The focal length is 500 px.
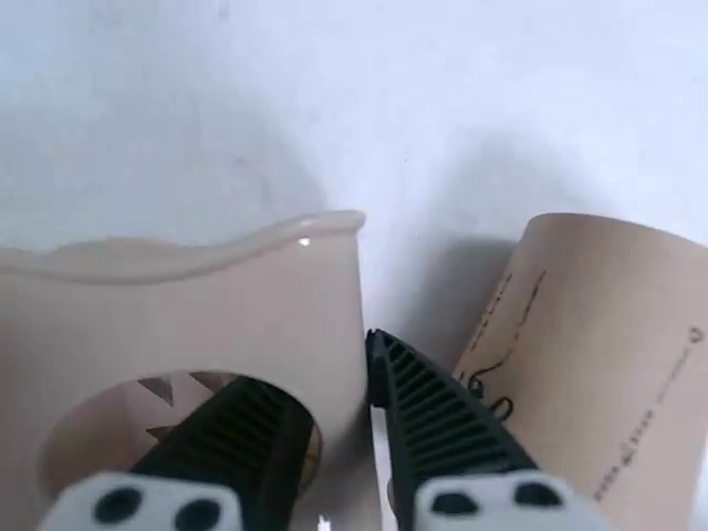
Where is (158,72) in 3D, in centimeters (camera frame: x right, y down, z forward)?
(-6.6, -6.2, 16.1)

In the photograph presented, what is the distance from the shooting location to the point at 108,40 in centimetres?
16.0

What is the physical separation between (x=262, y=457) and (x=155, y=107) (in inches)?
4.60

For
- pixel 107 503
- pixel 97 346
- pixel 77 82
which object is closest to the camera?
pixel 107 503

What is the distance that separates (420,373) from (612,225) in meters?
0.061

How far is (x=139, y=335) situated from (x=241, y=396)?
0.028 meters

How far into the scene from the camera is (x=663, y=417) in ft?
0.358

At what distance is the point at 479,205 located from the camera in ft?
0.549

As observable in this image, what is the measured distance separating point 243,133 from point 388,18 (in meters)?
0.060

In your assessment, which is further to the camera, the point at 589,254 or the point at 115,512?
the point at 589,254

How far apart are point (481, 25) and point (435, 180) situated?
2.04 inches

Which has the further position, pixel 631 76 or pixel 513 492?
pixel 631 76

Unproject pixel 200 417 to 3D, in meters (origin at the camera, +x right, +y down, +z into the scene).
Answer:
(-0.038, 0.035, 0.116)

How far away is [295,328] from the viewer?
0.126 meters

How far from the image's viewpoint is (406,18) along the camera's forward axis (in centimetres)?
16.2

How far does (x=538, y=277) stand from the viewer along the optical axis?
0.413 feet

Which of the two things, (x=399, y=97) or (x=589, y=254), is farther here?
(x=399, y=97)

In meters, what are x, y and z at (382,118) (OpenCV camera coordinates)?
(0.006, -0.048, 0.164)

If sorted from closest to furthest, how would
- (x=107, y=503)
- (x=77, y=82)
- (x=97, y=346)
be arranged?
(x=107, y=503), (x=97, y=346), (x=77, y=82)

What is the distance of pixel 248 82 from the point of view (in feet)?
0.532

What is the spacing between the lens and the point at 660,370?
0.109 metres

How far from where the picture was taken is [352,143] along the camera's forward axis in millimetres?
164

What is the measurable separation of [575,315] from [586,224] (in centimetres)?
2.3
